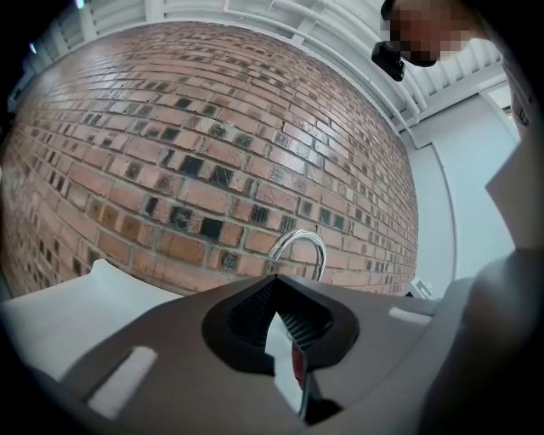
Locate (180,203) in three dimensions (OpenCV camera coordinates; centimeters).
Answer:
(-20.2, -2.7, 24.8)

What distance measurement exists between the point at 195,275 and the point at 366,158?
826 millimetres

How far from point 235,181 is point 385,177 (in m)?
0.821

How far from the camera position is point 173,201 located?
0.796 feet

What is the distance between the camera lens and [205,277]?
0.820ft

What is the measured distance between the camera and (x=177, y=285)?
0.225 m

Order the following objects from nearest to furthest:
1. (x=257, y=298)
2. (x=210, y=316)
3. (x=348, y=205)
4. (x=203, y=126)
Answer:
1. (x=210, y=316)
2. (x=257, y=298)
3. (x=203, y=126)
4. (x=348, y=205)

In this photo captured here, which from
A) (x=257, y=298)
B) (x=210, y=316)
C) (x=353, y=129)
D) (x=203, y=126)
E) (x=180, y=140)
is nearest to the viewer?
(x=210, y=316)

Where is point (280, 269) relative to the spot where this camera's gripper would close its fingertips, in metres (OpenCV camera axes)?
(0.012, 0.085, 0.204)

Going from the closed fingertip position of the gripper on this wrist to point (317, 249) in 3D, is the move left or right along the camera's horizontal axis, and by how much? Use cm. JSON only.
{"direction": "right", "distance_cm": 9.1}

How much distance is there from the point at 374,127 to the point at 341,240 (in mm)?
931

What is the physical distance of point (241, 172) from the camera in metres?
0.305

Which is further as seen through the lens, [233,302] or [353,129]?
[353,129]

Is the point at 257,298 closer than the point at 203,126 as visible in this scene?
Yes

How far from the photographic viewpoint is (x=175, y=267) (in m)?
0.229

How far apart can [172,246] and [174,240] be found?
0.051ft

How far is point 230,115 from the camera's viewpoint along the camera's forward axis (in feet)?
1.009

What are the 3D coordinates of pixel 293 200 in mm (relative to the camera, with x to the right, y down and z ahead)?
(59, -44, 349)

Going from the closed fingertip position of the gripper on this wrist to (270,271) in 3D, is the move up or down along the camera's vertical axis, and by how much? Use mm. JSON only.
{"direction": "down", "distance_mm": 85}

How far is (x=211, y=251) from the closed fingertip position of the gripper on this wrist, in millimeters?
210

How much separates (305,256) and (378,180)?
595 millimetres

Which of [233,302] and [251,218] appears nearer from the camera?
[233,302]

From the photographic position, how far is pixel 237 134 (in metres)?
0.310

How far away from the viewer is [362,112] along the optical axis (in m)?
0.636

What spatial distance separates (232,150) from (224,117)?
0.118 meters

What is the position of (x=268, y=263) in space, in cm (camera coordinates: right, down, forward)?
(-1.0, 11.9, 30.5)

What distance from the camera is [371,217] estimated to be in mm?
482
